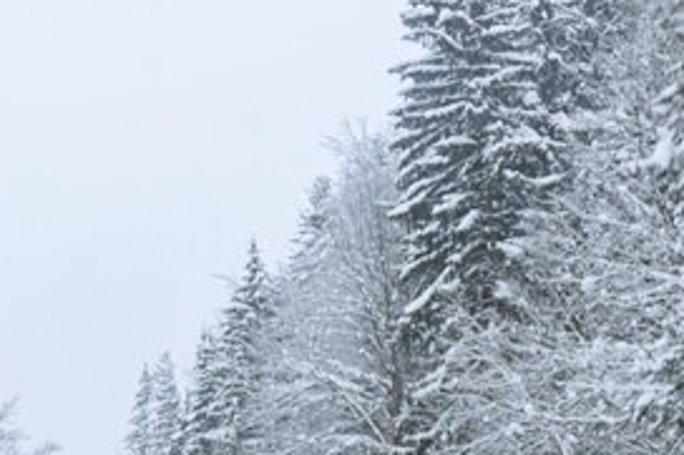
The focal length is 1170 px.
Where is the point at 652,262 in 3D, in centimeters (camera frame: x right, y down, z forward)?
(614, 72, 2390)

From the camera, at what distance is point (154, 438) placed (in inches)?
2211

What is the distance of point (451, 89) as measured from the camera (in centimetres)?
3204

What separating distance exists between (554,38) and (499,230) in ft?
23.5

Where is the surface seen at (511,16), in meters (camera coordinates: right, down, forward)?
(4.51, -5.65, 32.21)

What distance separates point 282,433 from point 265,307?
29.4 feet

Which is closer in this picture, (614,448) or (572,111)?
(614,448)

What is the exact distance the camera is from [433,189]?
31066mm

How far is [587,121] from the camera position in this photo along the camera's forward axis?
25184 mm

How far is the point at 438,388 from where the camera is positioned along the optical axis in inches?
1140

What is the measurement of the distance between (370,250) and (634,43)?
15199 millimetres

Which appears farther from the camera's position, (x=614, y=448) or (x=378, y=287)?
(x=378, y=287)

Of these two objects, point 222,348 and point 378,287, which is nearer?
point 378,287

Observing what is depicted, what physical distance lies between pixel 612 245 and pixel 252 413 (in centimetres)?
1740

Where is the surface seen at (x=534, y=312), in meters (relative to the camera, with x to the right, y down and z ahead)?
(4.42, 1.99, 27.48)

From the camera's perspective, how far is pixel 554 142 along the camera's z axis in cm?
2976

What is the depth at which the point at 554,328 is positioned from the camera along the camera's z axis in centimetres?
2753

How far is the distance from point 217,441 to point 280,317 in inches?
283

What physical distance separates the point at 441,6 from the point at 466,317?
878cm

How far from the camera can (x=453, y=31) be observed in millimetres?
32236

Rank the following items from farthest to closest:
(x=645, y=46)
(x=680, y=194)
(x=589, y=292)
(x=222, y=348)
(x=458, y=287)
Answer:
(x=222, y=348)
(x=458, y=287)
(x=589, y=292)
(x=645, y=46)
(x=680, y=194)

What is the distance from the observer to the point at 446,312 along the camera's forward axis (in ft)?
99.8

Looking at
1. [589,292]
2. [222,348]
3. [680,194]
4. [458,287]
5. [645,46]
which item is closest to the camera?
[680,194]
